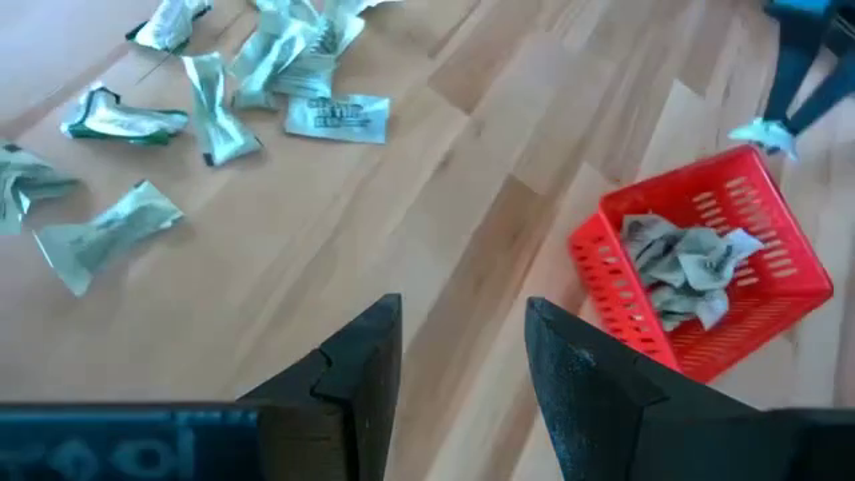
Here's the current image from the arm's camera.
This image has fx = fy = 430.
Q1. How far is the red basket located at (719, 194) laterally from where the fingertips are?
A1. It comes to 20.7 cm right.

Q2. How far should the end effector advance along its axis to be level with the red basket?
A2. About 22.1 cm along the axis.

